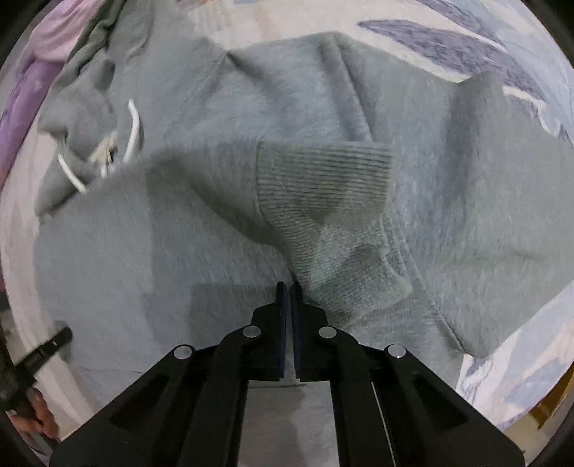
Input: Estimate depth: point (351, 98). Measure in cm. Roughly is fine.
Output: ~11 cm
Input: Could you check if point (222, 124) is closer to the camera than 8 cm? True or false?
Output: False
Input: Camera distance of point (243, 70), in cm? Roughly is fine.
Output: ~12 cm
Input: Depth comparison between point (406, 161) and point (224, 71): which is farther?
Output: Point (224, 71)
Input: What is the distance between the camera and point (142, 338), in cm? Roughly is fine.
Output: ~14 cm
Input: Point (346, 217) — depth, in cm? Roughly is fine.
Output: ~10 cm
